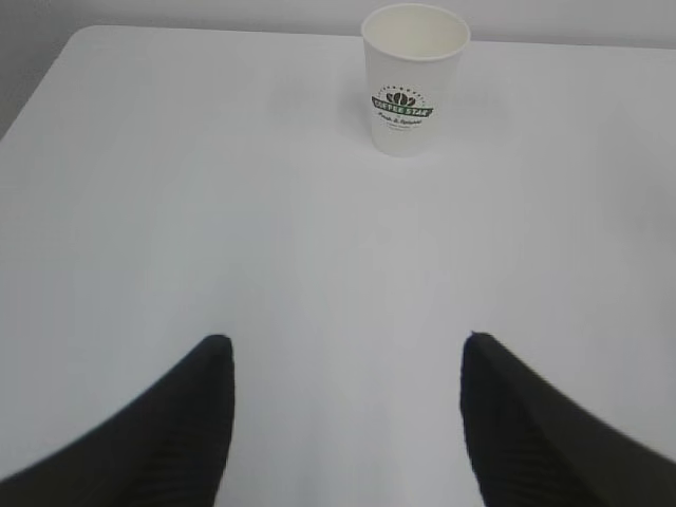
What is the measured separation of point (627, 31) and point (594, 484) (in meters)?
0.721

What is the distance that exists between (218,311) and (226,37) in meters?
0.385

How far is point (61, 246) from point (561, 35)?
0.610 m

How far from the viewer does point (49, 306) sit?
392mm

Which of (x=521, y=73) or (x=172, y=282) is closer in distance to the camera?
(x=172, y=282)

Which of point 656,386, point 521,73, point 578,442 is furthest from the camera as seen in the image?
point 521,73

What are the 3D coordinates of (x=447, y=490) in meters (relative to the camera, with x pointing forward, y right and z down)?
(0.316, 0.066, 0.154)

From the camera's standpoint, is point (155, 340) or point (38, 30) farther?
point (38, 30)

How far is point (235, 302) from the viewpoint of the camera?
0.397 metres

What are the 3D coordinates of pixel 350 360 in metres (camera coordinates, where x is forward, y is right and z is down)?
(0.369, 0.008, 0.088)

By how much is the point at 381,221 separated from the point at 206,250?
0.495ft

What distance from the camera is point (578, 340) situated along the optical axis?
0.381 m

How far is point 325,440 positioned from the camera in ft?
1.095

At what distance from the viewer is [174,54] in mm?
609

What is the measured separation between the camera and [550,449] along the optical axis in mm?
75

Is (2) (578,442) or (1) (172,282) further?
(1) (172,282)

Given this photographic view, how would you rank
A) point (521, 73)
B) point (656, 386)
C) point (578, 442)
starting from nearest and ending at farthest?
point (578, 442), point (656, 386), point (521, 73)

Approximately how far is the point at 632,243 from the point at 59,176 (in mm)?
505

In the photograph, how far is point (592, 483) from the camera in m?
0.066

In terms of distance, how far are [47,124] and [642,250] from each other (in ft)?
1.852

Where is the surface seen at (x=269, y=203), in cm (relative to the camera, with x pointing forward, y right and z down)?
(46.4, -6.1, -3.0)

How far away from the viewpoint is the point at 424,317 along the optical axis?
0.393 meters

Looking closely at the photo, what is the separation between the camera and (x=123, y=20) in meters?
0.665
